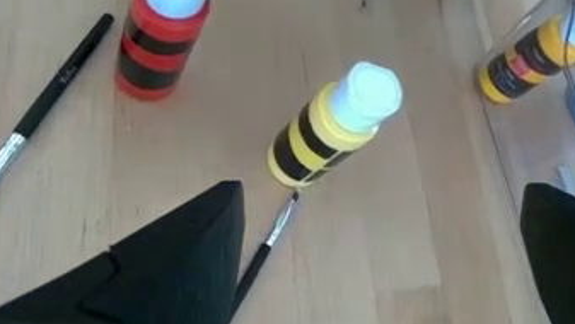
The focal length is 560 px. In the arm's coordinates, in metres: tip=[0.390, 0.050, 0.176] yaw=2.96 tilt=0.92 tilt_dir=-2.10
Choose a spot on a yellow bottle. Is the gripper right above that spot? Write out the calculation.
Yellow bottle: at (338, 125)
Going straight down, the gripper lands at: (195, 320)
Offset right in the image ~ 0.040 m
Offset up in the image ~ 0.079 m
Image right, in the arm's axes = (cos(yaw), sin(yaw)) = (cos(2.96), sin(2.96)) = (-0.984, 0.181)
Image up, in the arm's axes = (-sin(yaw), cos(yaw)) = (-0.181, -0.984)
Move = offset right * image right + offset up * image up = 0.040 * (-0.984, 0.181) + 0.079 * (-0.181, -0.984) = (-0.054, -0.070) m
Target = tip + move = (0.390, 0.050) + (-0.054, -0.070) = (0.336, -0.020) m
Length of the move = sqrt((-0.054)**2 + (-0.070)**2) = 0.088 m
Lined up (within 0.02 m)? 0.088 >= 0.02, so no
